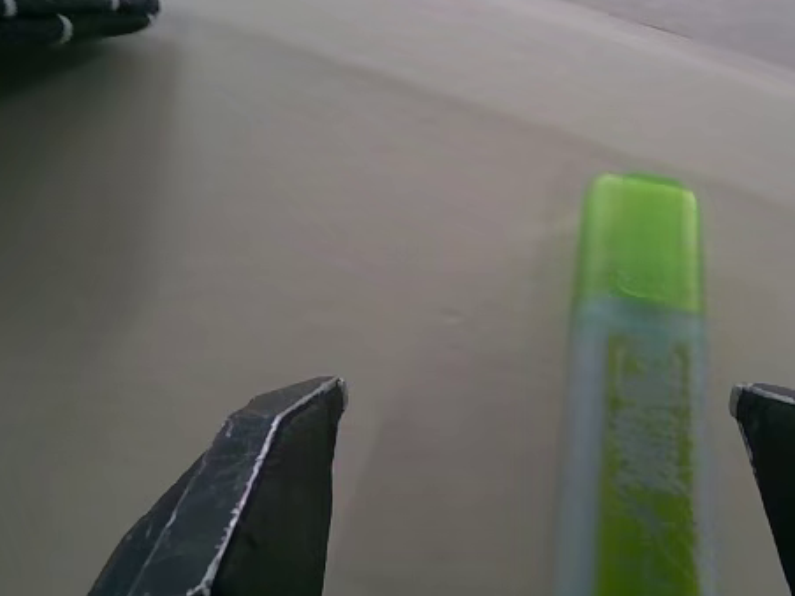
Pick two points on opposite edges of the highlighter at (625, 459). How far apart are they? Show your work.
Real size ≈ 2.2 cm
Edge pixels: (564, 455), (701, 465)
Size in the image = √((701 − 564)² + (465 − 455)²) = 137 px
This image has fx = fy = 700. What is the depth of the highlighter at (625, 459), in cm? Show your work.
Depth = focal length × real size ÷ size in the image = 700 × 2.2 ÷ 137 = 11.2 cm
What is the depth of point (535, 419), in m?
0.12
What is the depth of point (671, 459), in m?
0.11
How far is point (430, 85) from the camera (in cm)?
16.3
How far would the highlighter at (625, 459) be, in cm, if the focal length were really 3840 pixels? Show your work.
Depth = focal length × real size ÷ size in the image = 3840 × 2.2 ÷ 137 = 61.7 cm
